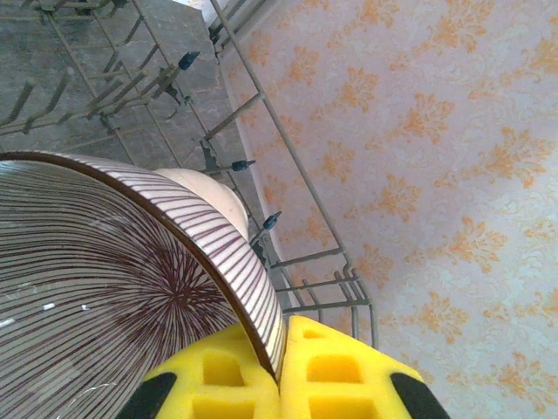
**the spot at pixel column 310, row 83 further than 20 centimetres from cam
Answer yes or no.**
yes

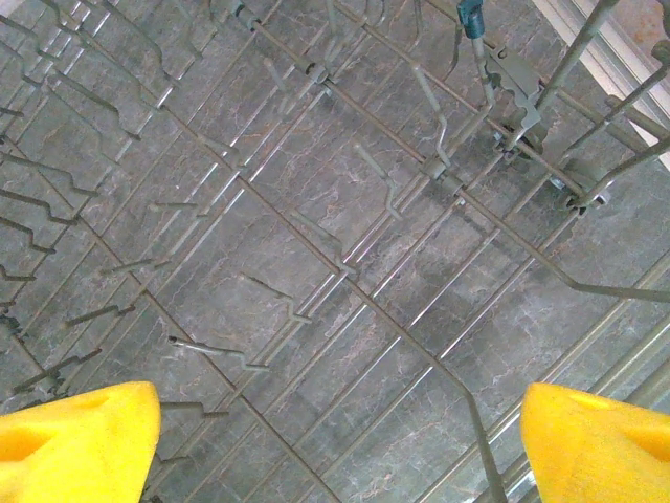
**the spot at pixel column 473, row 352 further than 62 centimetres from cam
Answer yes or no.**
no

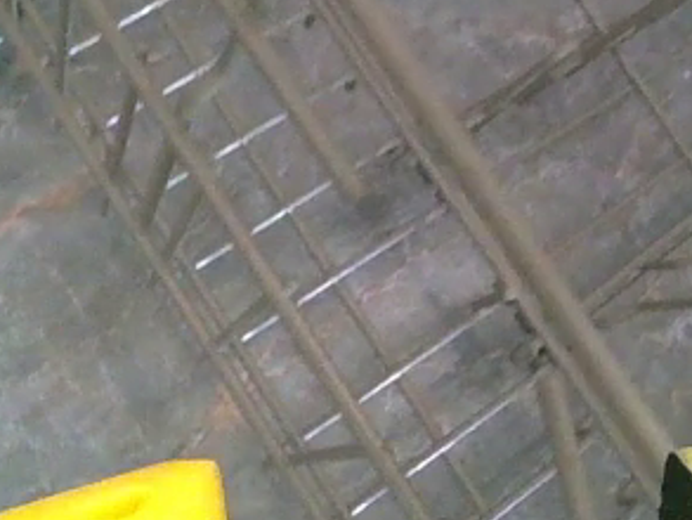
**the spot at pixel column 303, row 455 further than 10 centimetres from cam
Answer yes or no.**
yes

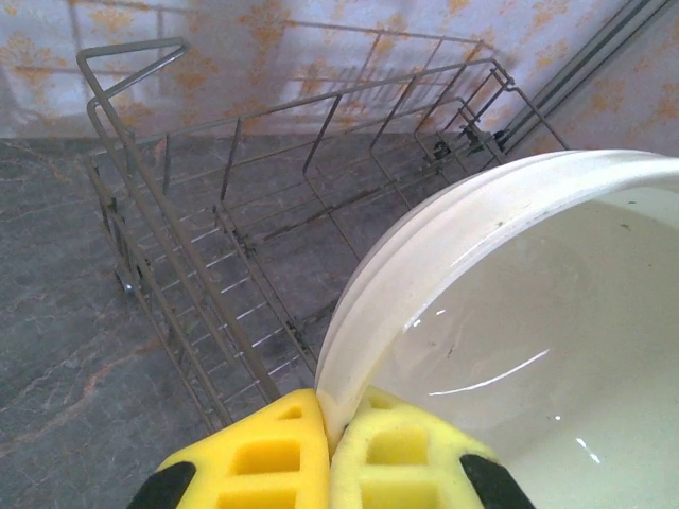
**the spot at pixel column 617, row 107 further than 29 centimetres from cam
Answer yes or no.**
yes

